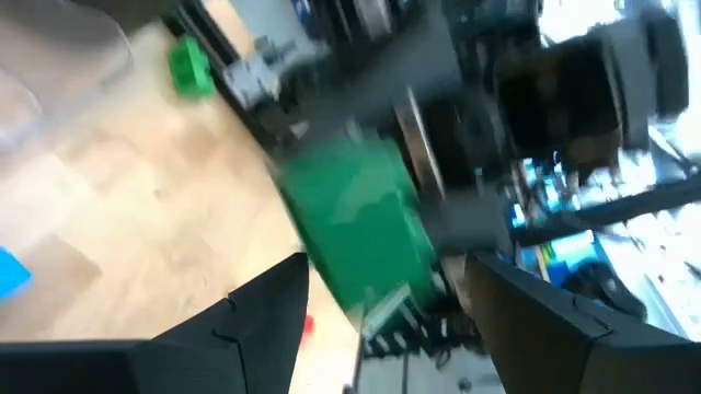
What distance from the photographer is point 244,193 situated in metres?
0.47

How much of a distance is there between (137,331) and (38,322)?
0.07 metres

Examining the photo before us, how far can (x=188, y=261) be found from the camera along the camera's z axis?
362mm

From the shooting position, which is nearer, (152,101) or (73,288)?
(73,288)

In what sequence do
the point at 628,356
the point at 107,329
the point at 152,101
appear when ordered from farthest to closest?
the point at 152,101 → the point at 107,329 → the point at 628,356

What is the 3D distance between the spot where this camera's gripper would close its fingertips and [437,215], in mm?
41

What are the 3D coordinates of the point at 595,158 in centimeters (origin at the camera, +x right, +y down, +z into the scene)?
(9.9, -1.7, 14.4)

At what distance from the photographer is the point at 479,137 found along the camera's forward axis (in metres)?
0.16

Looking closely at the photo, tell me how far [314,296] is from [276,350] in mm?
459

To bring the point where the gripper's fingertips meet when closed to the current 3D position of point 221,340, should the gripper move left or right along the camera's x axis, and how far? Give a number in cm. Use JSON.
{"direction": "left", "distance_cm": 3.2}

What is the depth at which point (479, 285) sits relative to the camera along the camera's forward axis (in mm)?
96

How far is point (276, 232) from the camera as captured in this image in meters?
0.49

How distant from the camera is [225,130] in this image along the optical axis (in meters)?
0.47

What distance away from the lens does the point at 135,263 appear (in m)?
0.32

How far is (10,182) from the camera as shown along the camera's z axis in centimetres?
25.8

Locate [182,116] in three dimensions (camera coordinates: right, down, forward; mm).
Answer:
(-202, -100, 418)

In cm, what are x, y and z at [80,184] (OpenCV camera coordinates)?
(-23.1, -1.4, 29.8)

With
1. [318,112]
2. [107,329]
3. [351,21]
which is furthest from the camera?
[107,329]

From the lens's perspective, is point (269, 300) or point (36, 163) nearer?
point (269, 300)

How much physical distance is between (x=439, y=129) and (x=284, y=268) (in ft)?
0.33

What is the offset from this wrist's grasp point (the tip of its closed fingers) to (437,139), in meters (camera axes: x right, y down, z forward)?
(0.028, -0.047, 0.050)

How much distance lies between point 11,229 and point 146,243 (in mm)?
96

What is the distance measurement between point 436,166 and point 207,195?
0.33 meters

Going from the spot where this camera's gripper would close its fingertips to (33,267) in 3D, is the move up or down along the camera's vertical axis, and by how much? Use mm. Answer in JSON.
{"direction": "down", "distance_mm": 29}

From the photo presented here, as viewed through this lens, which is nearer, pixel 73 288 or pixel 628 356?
pixel 628 356

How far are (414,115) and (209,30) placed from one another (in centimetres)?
44.5

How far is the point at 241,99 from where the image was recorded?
1.612 feet
